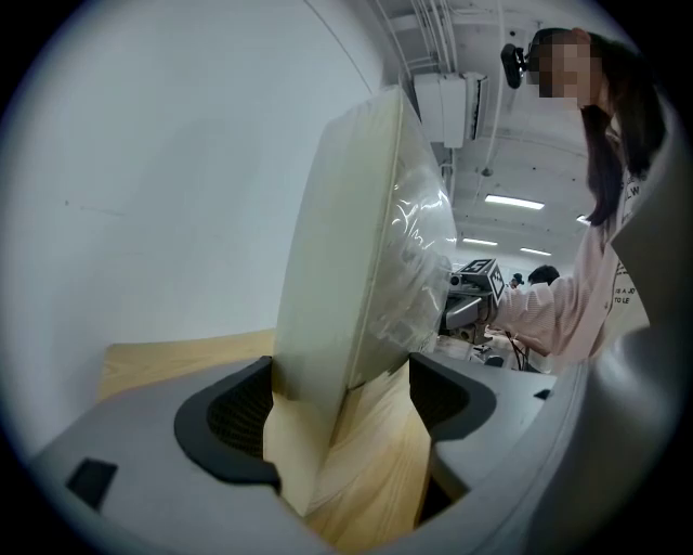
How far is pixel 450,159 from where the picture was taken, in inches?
That's 80.0 inches.
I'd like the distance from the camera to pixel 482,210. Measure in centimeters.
Pixel 482,210 sits about 399.2 centimeters away.
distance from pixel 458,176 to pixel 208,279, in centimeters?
Close to 499.0 centimeters.
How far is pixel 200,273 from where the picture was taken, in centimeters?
Estimated at 29.0 centimeters.
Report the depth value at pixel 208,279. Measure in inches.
It's 12.1 inches away.
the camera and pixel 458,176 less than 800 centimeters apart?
Yep.
